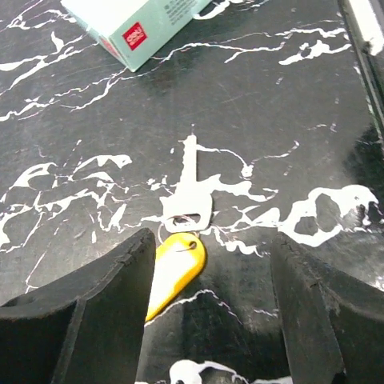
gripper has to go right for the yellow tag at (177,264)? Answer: no
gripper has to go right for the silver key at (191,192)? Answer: no
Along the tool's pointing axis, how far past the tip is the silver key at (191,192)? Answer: 3.0 centimetres
